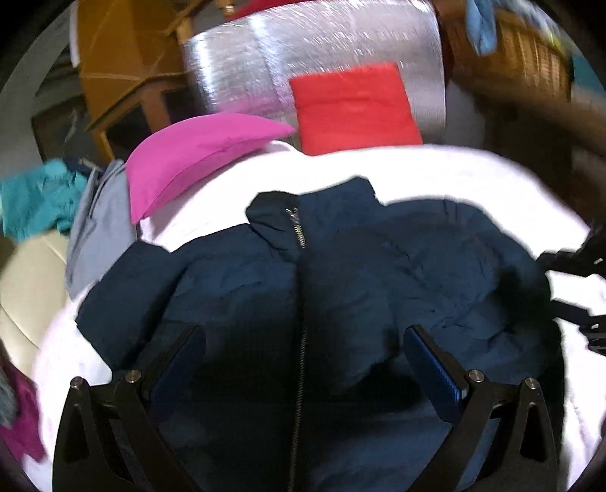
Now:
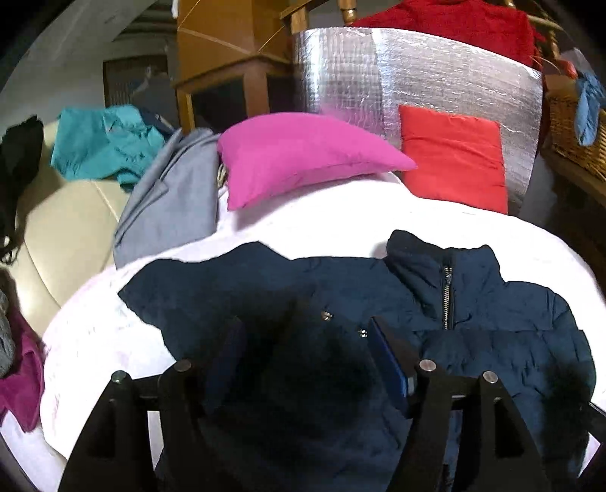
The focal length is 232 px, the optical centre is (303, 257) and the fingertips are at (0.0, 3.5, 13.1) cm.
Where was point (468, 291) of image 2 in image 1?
[326, 225]
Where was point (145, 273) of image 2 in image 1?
[88, 297]
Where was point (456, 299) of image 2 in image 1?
[308, 236]
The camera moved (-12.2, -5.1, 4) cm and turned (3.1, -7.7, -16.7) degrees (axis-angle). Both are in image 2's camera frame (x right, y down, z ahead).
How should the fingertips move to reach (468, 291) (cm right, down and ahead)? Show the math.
In image 1: (326, 225)
Lens distortion: too large to triangulate
Depth by eye: about 20.8 cm
Right of the camera: about 18.4 cm
Down from the camera: about 3.8 cm
Offset = (right, down, depth) - fingertips = (18.4, 3.8, 20.8) - (0.0, 3.5, 13.1) = (18.4, 0.3, 7.7) cm
Is that point where the fingertips would close? no
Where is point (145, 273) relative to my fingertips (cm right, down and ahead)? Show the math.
In image 1: (88, 297)
Lens distortion: too large to triangulate
Depth by eye: about 26.8 cm
Right of the camera: about -22.1 cm
Down from the camera: about 2.2 cm
Offset = (right, down, depth) - fingertips = (-22.1, 2.2, 26.8) - (0.0, 3.5, 13.1) = (-22.1, -1.3, 13.7) cm
Is that point where the fingertips would close? no
